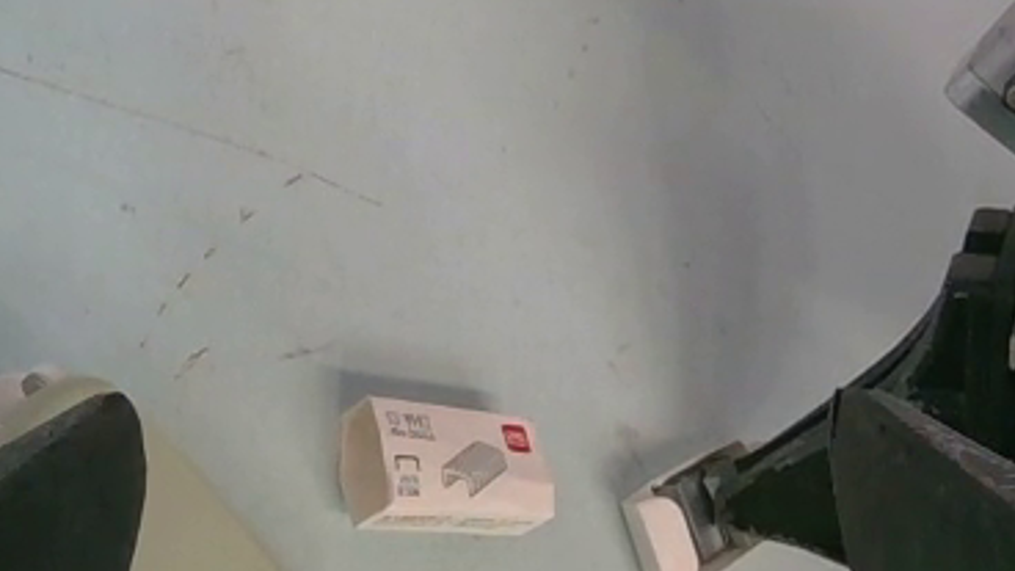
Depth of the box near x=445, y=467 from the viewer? 0.297 m.
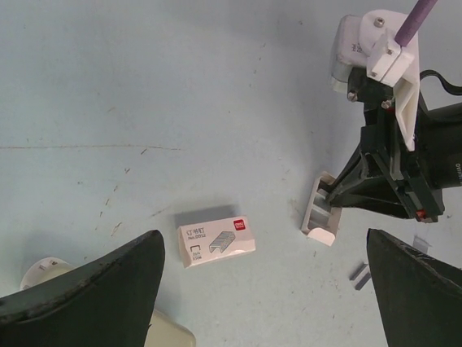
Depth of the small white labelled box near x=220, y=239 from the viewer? 0.262 m.
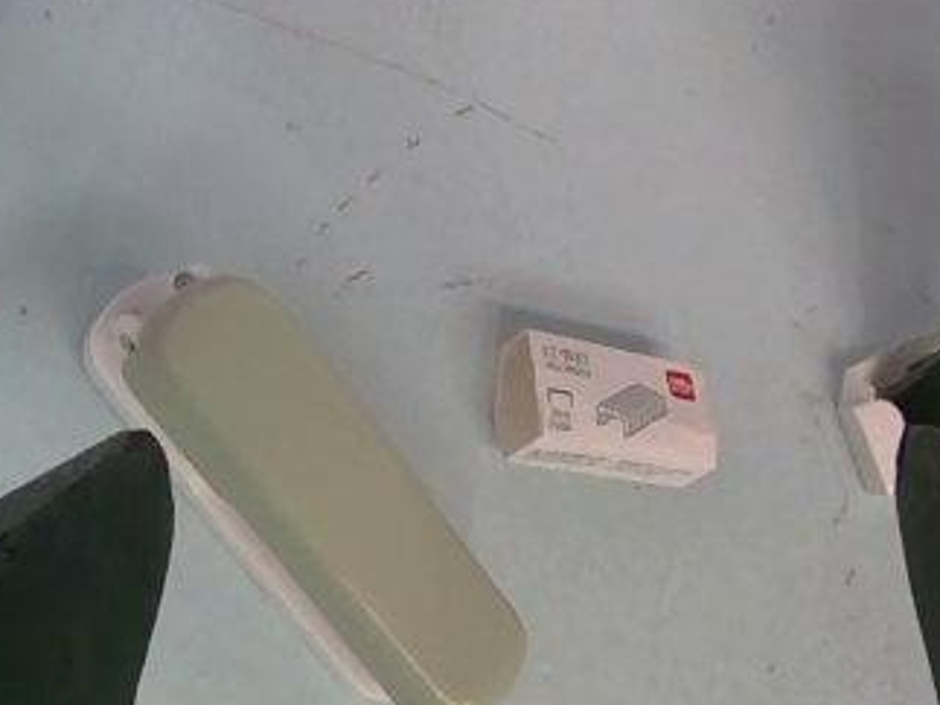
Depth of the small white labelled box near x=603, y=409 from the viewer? 0.305 m.
